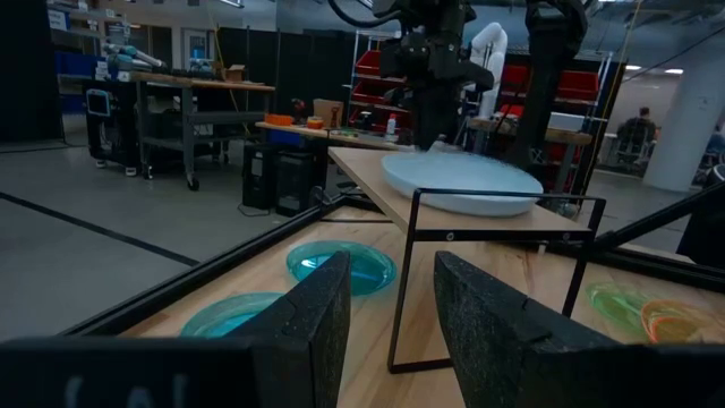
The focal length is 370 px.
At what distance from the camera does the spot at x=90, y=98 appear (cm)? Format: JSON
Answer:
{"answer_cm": 348.2}
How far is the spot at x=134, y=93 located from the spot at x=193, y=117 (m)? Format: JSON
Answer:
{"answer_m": 0.687}
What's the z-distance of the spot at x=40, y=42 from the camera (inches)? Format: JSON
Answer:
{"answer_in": 154.9}
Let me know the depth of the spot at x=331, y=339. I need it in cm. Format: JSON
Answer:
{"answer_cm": 7.3}
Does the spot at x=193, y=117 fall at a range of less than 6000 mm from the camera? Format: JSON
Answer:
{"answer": true}
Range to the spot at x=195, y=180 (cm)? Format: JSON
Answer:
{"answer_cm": 341.5}
